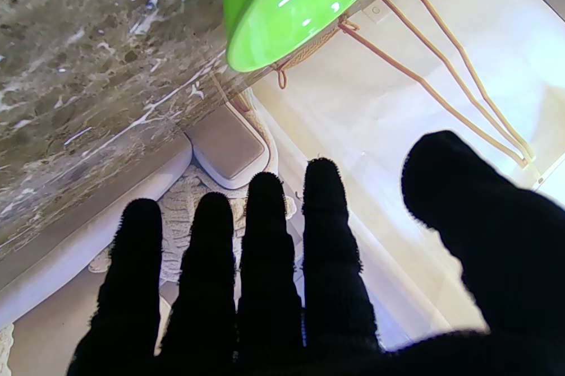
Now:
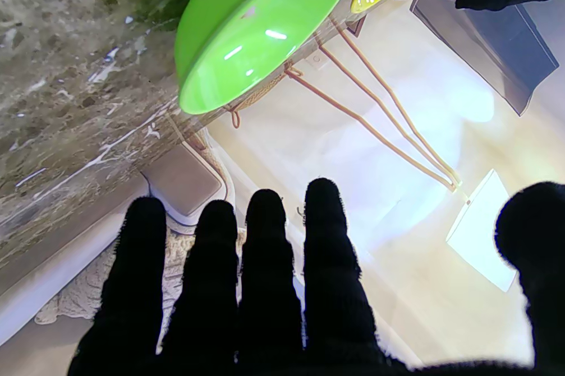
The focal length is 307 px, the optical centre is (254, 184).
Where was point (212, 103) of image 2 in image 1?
[262, 59]
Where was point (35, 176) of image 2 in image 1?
[82, 135]
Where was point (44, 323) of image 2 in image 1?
[97, 272]
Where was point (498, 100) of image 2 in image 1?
out of view
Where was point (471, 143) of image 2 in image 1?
[552, 112]
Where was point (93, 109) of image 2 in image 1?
[136, 65]
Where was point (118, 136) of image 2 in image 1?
[162, 95]
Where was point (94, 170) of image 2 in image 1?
[139, 129]
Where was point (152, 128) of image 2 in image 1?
[196, 87]
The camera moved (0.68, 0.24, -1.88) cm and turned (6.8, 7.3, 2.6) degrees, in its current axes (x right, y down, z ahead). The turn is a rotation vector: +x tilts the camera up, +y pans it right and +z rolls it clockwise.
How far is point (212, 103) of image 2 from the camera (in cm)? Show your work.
Same point in image 1: (262, 59)
Lens distortion: small
Corrected for the turn = (262, 59) rotated by (-6.8, -7.3, -2.6) degrees = (219, 100)
Shift in x = 219 - 212 = 7 px, too small to triangulate
Estimated depth ~ 24.6 cm
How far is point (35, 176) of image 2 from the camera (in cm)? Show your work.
Same point in image 1: (82, 135)
Lens distortion: small
Corrected for the turn = (82, 135) rotated by (-6.8, -7.3, -2.6) degrees = (27, 179)
Shift in x = 27 - 35 = -8 px, too small to triangulate
Estimated depth ~ 26.4 cm
